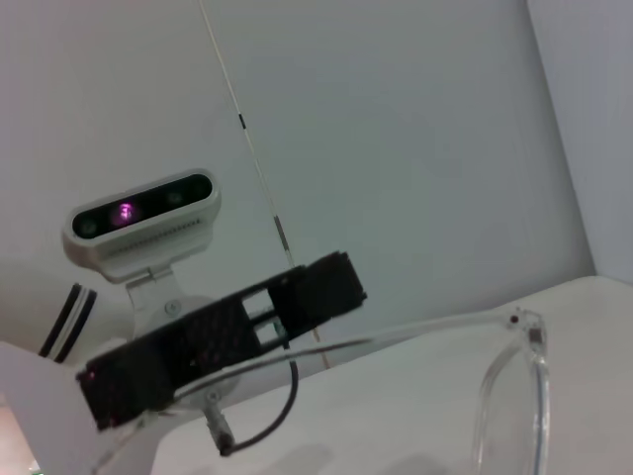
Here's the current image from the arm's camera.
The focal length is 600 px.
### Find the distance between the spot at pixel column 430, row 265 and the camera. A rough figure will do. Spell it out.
seventy-six centimetres

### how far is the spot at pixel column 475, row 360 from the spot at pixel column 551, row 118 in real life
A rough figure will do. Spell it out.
thirty-two centimetres

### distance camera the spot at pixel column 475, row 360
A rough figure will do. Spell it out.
sixty-seven centimetres

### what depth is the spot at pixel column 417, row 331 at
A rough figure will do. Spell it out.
seventy-eight centimetres

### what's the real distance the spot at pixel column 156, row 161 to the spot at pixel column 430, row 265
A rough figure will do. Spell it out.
thirty-six centimetres

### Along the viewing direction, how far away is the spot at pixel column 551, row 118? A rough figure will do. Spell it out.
seventy-six centimetres

